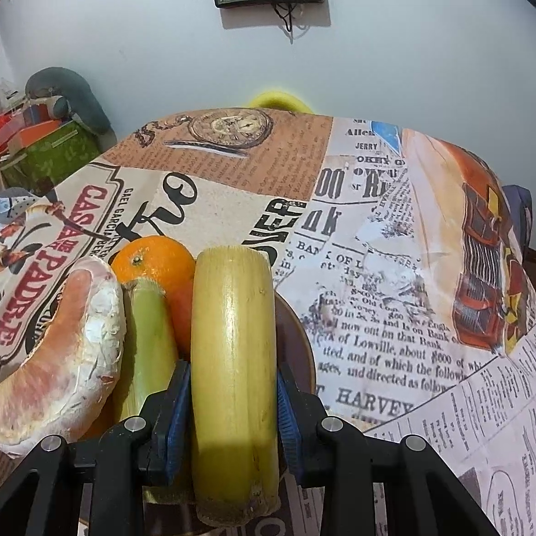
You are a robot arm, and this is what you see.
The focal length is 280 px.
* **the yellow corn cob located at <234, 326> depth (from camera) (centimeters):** 10.0
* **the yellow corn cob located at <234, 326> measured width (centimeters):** 3.0
